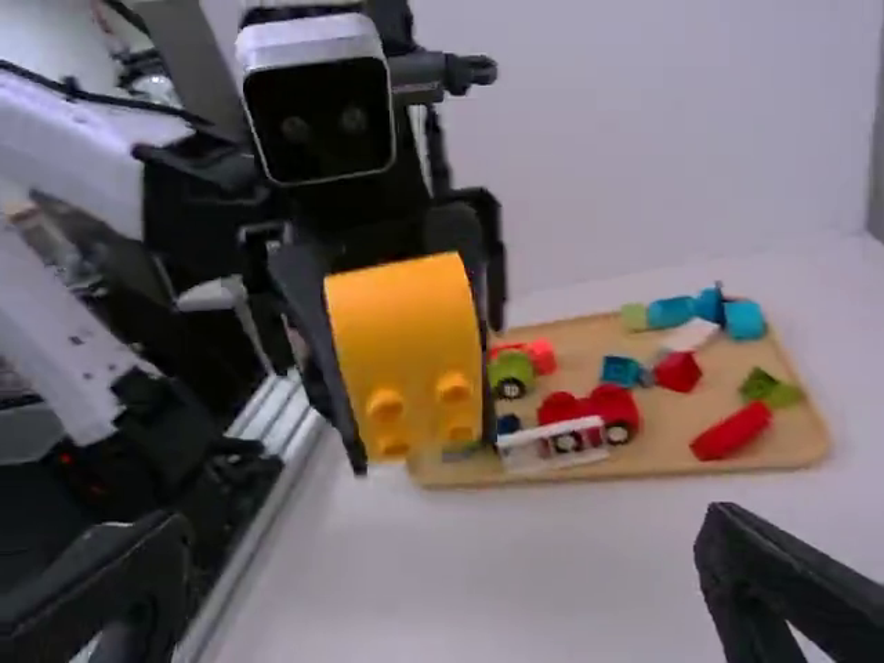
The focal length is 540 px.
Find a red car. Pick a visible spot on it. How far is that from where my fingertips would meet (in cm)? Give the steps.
Where the fingertips would meet: pixel (447, 536), depth ≈ 9.5 cm
Red car: pixel (609, 401), depth ≈ 52.3 cm
Forward = object depth − fingertip depth = 52.3 − 9.5 = 42.8 cm
Right of the fingertips ≈ 16.0 cm
Down from the fingertips ≈ 2.6 cm
Distance = √(forward² + right² + down²) = √(42.8² + 16.0² + 2.6²) = 45.8 cm
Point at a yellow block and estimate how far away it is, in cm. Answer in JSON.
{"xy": [404, 316], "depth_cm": 11.8}
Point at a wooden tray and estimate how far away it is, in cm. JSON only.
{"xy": [796, 441], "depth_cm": 45.3}
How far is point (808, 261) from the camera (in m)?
0.683
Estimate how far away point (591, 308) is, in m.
0.739
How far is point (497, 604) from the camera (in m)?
0.410
